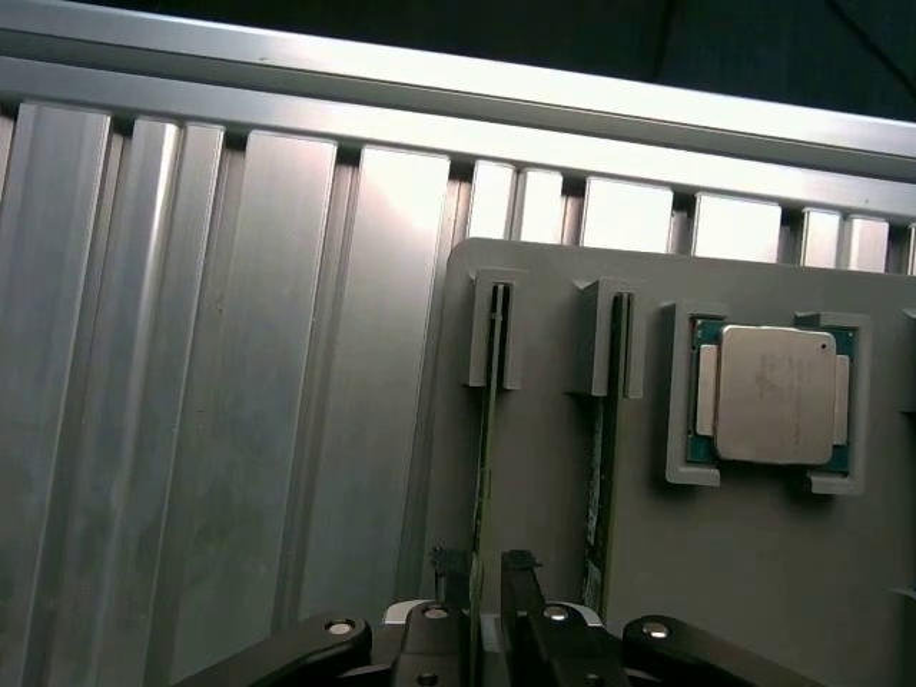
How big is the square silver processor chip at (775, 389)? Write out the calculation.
True size ≈ 4.2 cm
Edges: (772, 462), (779, 328)
Apparent size = √((779 - 772)² + (462 - 328)²) = 134 px
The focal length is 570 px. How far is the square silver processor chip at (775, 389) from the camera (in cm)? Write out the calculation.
Distance from the camera = focal length · true size / apparent size = 570 · 4.2 / 134 = 17.9 cm
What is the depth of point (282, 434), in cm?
19.3
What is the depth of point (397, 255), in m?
0.20
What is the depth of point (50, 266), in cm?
19.2
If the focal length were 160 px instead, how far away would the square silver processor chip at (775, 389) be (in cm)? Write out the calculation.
Distance from the camera = focal length · true size / apparent size = 160 · 4.2 / 134 = 5.0 cm
